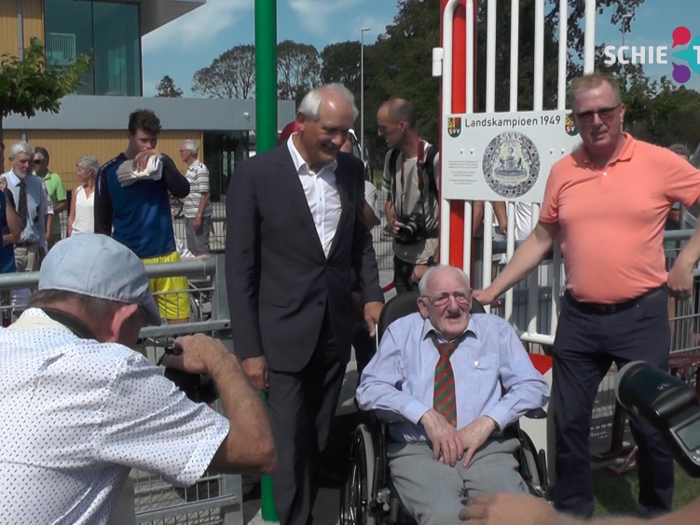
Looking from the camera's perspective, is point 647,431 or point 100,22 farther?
point 100,22

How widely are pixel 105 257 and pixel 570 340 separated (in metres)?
2.53

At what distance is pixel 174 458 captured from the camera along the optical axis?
1.95m

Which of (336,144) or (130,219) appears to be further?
(130,219)

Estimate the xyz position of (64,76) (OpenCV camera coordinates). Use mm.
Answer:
(-6116, -3981, 17973)

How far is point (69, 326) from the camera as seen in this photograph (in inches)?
80.7

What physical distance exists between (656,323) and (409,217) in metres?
2.09

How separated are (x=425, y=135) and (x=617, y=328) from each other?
29.1 metres

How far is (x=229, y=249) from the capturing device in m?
3.71

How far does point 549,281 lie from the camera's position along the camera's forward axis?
16.2 ft

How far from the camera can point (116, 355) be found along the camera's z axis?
1917 millimetres

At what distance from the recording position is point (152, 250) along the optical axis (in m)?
5.70

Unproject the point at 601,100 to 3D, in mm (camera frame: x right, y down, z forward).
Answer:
(1072, -692, 3686)

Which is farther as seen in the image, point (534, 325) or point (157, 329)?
point (534, 325)

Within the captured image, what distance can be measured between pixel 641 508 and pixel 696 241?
1.31 meters

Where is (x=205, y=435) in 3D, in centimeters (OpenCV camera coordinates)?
(-35, 42, 202)

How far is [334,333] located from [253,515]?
3.98 feet

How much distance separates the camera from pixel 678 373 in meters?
5.18

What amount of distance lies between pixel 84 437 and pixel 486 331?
237cm

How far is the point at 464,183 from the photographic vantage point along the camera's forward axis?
4.59 m

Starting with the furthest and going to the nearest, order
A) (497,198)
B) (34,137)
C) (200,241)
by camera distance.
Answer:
(34,137)
(200,241)
(497,198)

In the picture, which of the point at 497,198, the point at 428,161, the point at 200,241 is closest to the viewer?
the point at 497,198

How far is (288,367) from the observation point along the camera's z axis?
380 cm
